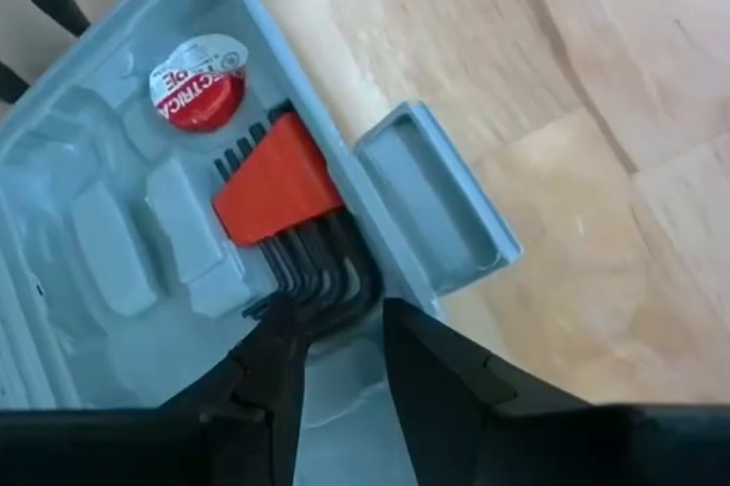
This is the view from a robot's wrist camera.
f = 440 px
- TCP lateral offset to the red bit holder at (278, 194) (inches): 0.7 to the left
- wrist image vertical delta from the gripper axis to the red bit holder at (278, 194) (inches): 1.0 up
- gripper approach offset of the red bit holder at (278, 194) (inches): 0.9
